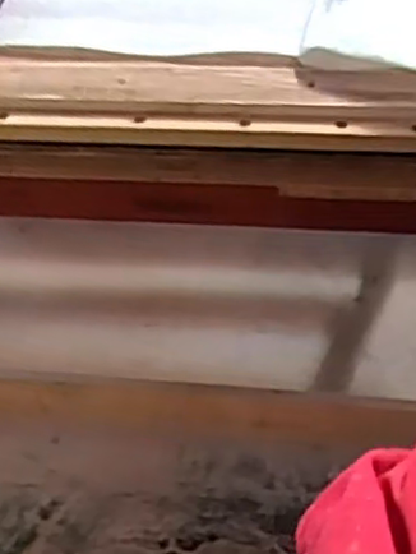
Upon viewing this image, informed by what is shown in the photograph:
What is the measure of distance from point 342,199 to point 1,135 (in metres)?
0.331

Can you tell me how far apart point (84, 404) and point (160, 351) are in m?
0.354

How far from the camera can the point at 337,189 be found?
79.6 centimetres

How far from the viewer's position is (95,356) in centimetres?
156.0

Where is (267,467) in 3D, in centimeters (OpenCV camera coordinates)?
(9.8, 31.8, 141.2)

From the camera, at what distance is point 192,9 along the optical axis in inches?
33.80

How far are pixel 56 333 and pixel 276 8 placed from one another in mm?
880

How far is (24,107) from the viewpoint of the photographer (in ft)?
2.562

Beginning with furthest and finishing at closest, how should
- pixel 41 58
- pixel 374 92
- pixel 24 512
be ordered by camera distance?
pixel 24 512, pixel 41 58, pixel 374 92

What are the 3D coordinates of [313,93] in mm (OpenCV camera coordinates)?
(93, -163, 748)

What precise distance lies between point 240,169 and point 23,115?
0.211 m

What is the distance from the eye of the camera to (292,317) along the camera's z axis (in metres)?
1.568

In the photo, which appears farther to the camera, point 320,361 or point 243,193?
point 320,361

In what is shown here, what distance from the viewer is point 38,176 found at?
825mm

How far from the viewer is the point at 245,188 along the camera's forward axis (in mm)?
813

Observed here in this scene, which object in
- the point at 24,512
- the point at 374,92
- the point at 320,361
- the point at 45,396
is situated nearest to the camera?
the point at 374,92

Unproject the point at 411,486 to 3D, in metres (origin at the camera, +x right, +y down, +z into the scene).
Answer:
(0.095, 0.098, 0.399)

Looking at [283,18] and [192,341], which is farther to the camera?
[192,341]

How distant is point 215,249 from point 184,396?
17.18 inches

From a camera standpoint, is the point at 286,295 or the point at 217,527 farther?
the point at 286,295

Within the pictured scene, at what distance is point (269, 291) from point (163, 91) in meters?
0.857

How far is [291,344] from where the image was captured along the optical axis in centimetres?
154.4

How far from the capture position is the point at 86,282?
1.613 meters
